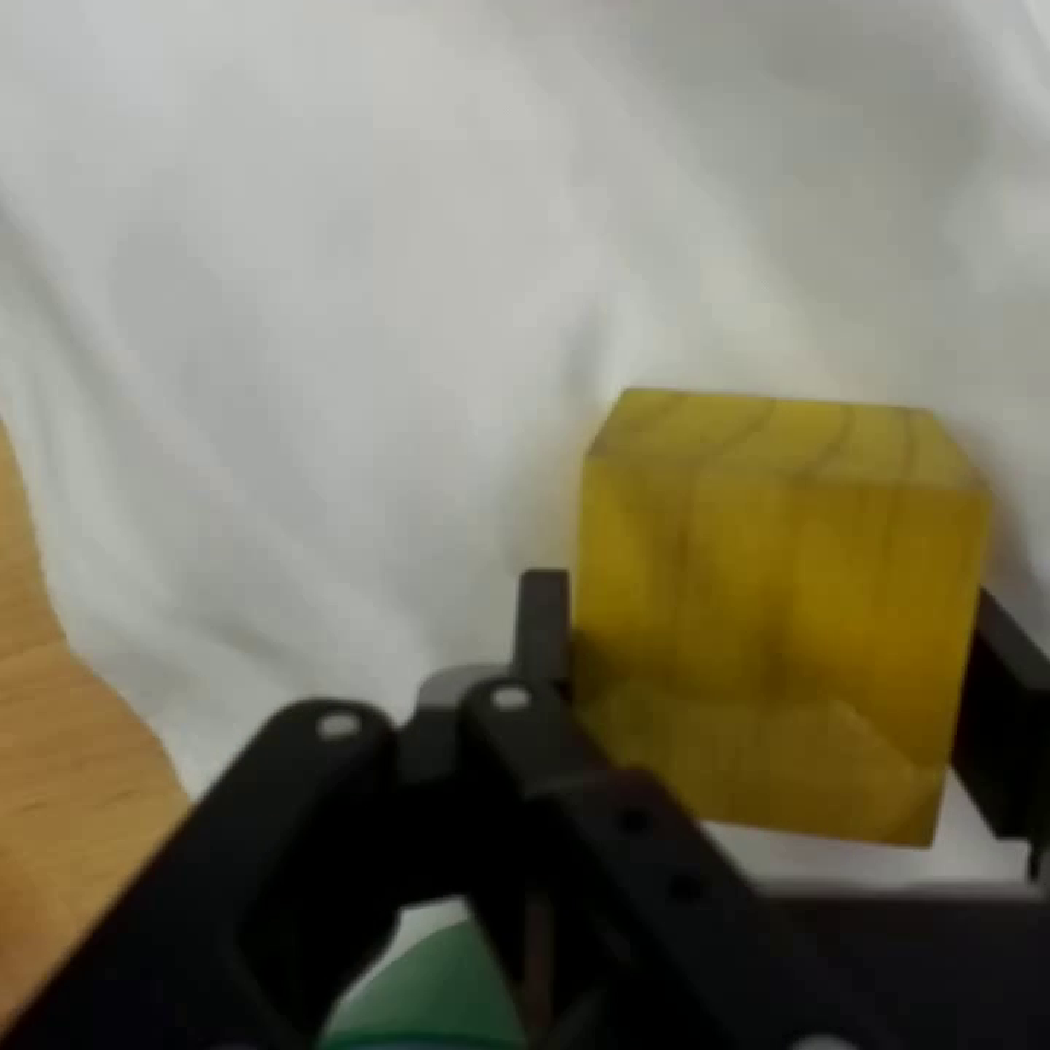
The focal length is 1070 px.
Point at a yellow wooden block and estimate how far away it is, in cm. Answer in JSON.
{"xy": [783, 515], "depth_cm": 14.1}
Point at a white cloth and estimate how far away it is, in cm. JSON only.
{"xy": [317, 238], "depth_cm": 18.5}
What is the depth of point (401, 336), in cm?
18.8
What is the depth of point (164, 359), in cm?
19.2
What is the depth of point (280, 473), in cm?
19.7
